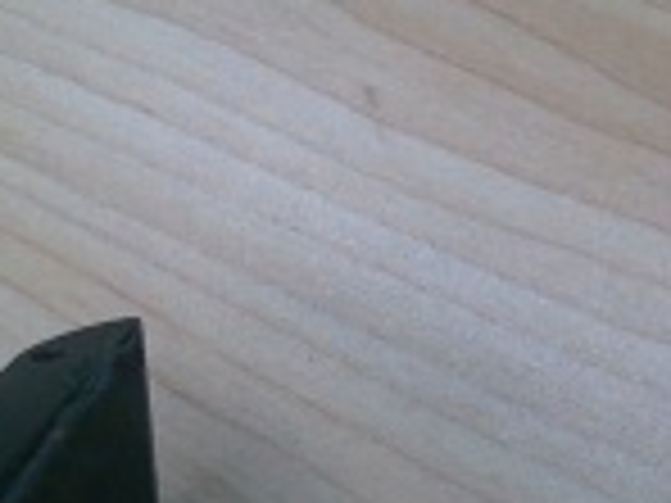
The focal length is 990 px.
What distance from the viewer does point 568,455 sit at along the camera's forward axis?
0.348ft

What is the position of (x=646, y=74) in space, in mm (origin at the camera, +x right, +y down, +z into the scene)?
(43, -24, 134)

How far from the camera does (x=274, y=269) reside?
0.397ft

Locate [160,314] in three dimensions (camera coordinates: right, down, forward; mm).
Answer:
(-20, 8, 119)

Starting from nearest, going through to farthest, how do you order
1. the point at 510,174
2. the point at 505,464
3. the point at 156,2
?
the point at 505,464 → the point at 510,174 → the point at 156,2

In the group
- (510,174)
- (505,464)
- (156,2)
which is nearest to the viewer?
(505,464)

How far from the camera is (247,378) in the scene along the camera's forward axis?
0.114m

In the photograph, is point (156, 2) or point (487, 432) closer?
point (487, 432)

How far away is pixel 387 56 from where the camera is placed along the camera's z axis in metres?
0.138

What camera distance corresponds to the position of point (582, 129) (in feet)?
0.425

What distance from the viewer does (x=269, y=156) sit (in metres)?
0.130

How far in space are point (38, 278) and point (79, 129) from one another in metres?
0.023

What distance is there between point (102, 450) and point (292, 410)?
3.5 cm

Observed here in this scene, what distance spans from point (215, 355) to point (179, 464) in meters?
0.013

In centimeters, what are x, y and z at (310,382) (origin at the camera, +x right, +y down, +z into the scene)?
(-0.3, 1.5, 11.3)

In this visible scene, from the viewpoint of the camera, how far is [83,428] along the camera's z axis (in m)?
0.076

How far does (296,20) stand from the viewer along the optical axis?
143 mm

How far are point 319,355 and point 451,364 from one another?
15mm

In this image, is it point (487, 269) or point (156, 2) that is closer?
point (487, 269)

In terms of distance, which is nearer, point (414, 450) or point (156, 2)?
point (414, 450)

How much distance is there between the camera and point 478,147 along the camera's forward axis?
12.9cm

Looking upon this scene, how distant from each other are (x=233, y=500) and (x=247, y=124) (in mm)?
51

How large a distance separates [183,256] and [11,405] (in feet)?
0.161
